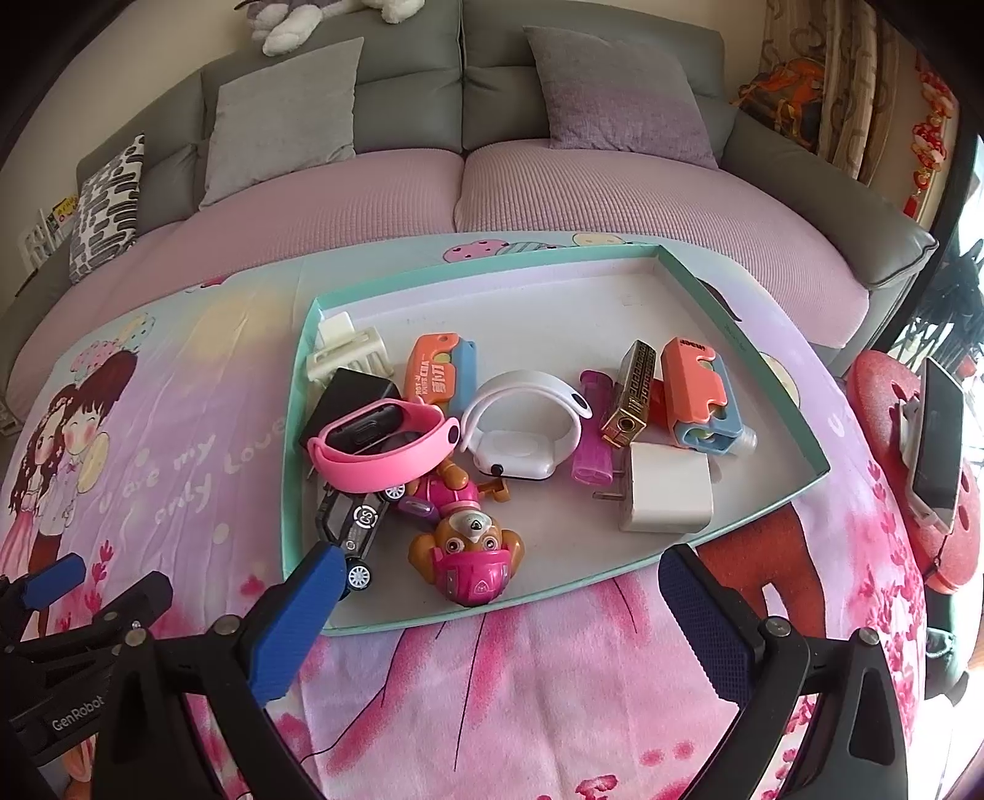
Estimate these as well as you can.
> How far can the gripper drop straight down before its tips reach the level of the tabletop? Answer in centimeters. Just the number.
4.9
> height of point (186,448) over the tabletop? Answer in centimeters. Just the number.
0.0
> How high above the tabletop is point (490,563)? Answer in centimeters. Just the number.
3.5
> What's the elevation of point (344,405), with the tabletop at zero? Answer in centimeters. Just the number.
2.8
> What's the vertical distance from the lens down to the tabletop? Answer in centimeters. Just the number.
17.8
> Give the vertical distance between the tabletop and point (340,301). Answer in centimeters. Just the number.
1.9
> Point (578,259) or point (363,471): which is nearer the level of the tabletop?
point (578,259)
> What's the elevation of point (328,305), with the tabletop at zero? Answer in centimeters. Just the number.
1.9
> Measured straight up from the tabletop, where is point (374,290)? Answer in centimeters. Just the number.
2.0
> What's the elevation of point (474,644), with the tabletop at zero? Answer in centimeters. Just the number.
0.0
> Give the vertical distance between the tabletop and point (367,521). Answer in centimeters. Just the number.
2.8
